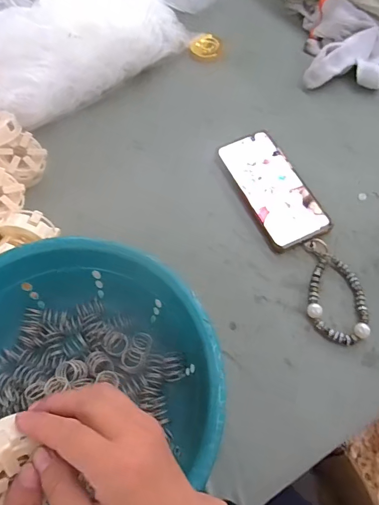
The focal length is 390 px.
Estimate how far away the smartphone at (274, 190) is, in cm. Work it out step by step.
Opposite edges: (242, 138), (307, 240)
Physical size parallel to the image plane ≈ 15.2 cm
Size in pixels = √((307 - 242)² + (240 - 138)²) = 121 px
Depth = focal length · physical size / size in pixels = 390 · 15.2 / 121 = 49.0 cm
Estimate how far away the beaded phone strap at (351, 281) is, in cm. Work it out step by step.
Opposite edges: (323, 241), (334, 343)
Physical size parallel to the image plane ≈ 11.1 cm
Size in pixels = √((334 - 323)² + (343 - 241)²) = 103 px
Depth = focal length · physical size / size in pixels = 390 · 11.1 / 103 = 42.0 cm
